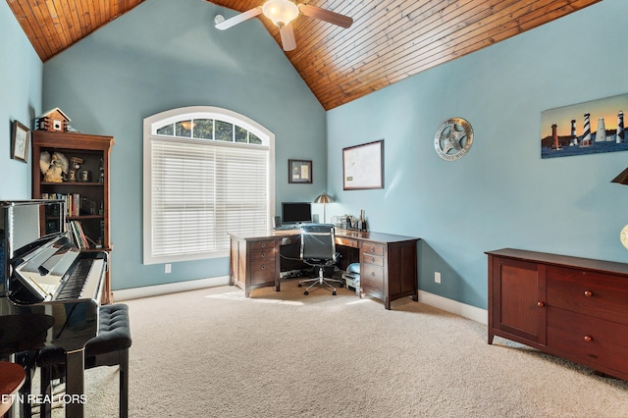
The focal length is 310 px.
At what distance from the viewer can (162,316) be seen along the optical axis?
130 inches

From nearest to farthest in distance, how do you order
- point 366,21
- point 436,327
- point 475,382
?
point 475,382 < point 436,327 < point 366,21

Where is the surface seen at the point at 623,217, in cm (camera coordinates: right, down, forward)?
(228, 6, 227)

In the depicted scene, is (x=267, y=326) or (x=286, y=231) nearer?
(x=267, y=326)

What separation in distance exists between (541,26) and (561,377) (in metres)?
2.83

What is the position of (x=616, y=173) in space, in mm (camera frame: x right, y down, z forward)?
(2263, -268, 2307)

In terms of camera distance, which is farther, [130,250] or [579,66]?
[130,250]

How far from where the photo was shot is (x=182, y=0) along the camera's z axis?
4.11 metres

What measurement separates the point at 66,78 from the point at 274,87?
2.62 m

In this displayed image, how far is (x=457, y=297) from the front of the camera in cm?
336

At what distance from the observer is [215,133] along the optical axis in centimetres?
449

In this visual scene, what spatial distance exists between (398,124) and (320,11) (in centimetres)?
191

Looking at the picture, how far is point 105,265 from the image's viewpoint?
2311 millimetres

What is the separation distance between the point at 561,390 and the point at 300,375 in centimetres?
173

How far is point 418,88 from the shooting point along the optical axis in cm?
375

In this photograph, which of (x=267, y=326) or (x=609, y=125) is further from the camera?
(x=267, y=326)

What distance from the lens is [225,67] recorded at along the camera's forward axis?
14.6ft

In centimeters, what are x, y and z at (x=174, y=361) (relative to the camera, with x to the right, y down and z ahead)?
(-109, 119, 240)

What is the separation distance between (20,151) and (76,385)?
2.22 meters

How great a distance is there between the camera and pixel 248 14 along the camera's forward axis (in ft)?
8.54

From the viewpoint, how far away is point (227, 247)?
4.59 m

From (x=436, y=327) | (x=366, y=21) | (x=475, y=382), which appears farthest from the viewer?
(x=366, y=21)

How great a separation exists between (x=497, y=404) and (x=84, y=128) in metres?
4.69
